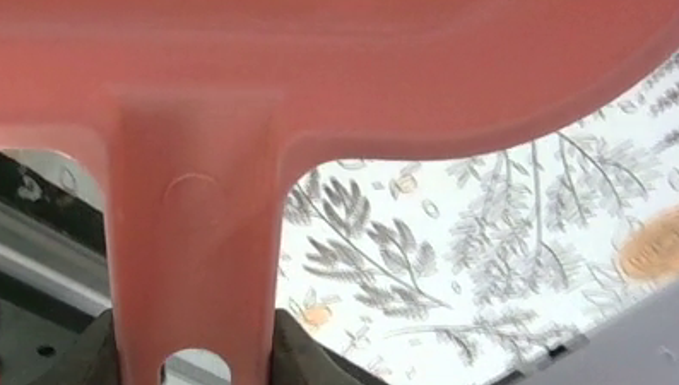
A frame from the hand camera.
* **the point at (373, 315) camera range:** 0.297m
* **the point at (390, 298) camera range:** 0.293m
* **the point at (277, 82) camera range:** 0.113m
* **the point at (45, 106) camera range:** 0.104m
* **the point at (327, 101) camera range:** 0.113m
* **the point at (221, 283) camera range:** 0.115m
